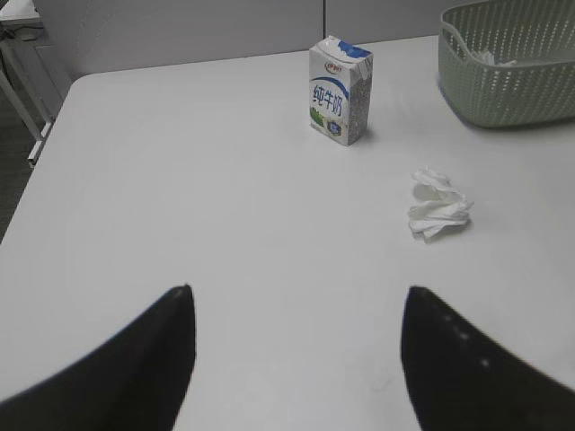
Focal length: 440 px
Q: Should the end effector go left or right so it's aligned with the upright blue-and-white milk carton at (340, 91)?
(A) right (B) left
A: A
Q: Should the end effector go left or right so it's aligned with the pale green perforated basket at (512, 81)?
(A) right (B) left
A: A
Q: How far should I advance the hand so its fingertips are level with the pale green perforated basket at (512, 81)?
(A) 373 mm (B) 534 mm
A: A
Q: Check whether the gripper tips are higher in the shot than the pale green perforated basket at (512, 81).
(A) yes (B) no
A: B
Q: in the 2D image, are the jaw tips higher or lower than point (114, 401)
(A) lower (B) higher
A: B
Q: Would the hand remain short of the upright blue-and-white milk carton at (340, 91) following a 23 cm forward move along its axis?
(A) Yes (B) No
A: A
